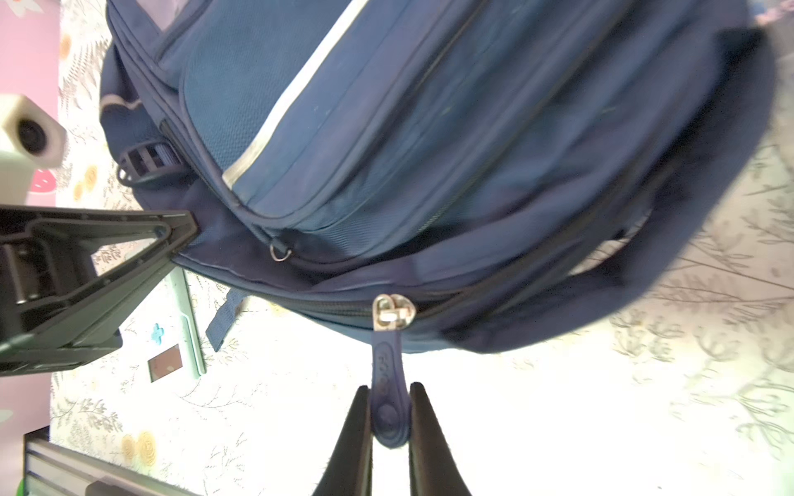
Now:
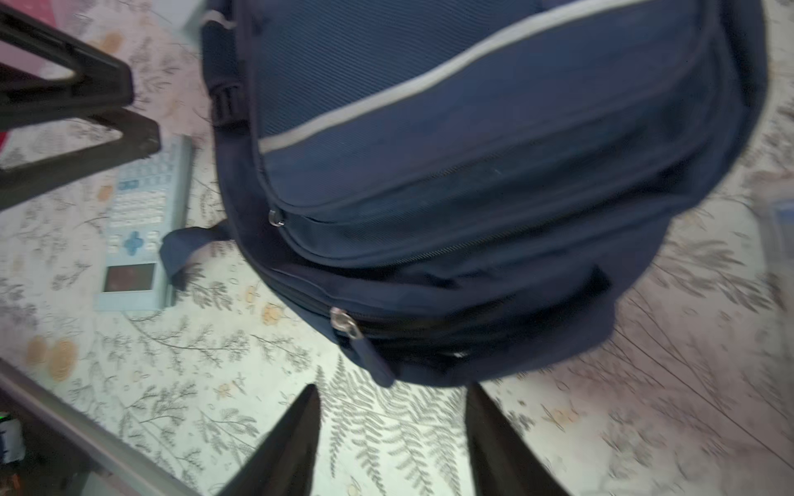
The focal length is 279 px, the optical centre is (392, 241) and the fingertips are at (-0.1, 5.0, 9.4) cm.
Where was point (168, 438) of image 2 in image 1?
[240, 484]
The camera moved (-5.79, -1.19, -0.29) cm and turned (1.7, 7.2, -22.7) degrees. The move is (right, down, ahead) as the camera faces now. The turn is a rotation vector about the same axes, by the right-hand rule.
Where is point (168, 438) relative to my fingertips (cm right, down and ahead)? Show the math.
Match in image 1: (240, 484)
Lens distortion: small, but non-square pixels can throw off triangulation
Depth by eye ~ 23.6 cm
Right of the camera ~ -19.0 cm
Down from the camera ~ 15.7 cm
Offset = (right, down, depth) - fingertips = (-19.0, 15.7, 23.6) - (-0.1, 5.0, 9.4) = (-18.9, 10.7, 14.2) cm
Between the fingers? no
